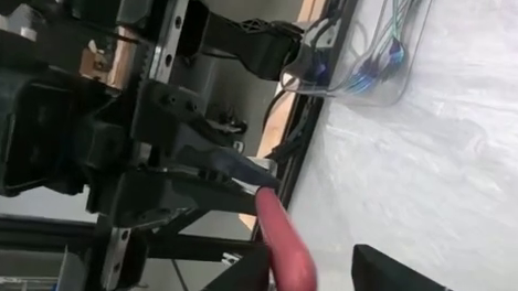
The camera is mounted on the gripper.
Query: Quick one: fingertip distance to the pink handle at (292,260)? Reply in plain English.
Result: The gap from the gripper tips to the pink handle at (292,260) is around 0.9 cm.
